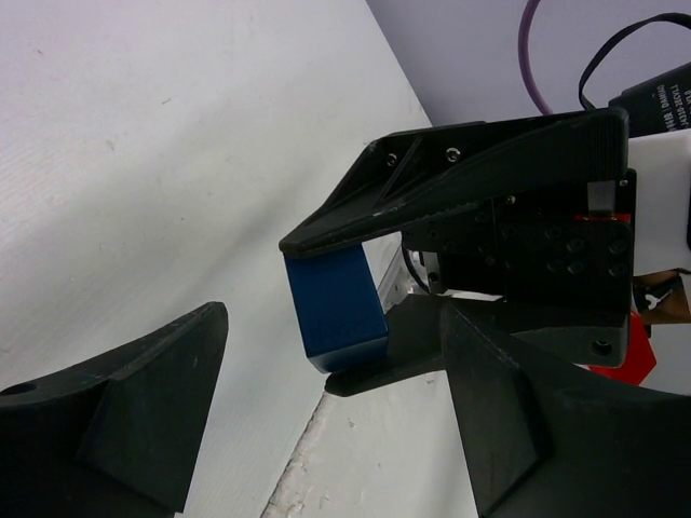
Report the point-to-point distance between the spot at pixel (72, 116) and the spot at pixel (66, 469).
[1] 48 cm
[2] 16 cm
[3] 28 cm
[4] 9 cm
[3] 28 cm
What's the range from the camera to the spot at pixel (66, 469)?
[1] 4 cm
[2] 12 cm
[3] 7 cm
[3] 7 cm
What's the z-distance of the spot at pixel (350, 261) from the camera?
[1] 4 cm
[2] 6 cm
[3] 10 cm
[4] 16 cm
[4] 16 cm
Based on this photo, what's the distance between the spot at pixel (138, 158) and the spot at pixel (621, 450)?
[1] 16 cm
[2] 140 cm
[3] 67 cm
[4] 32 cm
[4] 32 cm
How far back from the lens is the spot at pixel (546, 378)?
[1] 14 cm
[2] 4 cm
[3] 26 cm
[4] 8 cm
[4] 8 cm
